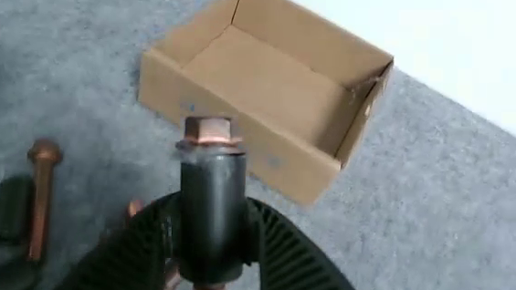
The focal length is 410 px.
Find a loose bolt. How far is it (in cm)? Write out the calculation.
Position in the image: (41, 191)
Edges: (43, 257), (44, 139)
Apparent span = √((44 - 43)² + (257 - 139)²) = 118 px
Actual span ≈ 7.3 cm
Distance = focal length · actual span / apparent span = 410 · 7.3 / 118 = 25.4 cm
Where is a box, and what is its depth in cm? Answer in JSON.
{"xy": [269, 90], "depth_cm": 36.7}
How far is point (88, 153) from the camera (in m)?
0.276
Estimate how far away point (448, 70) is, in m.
0.424
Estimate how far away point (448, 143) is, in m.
0.384
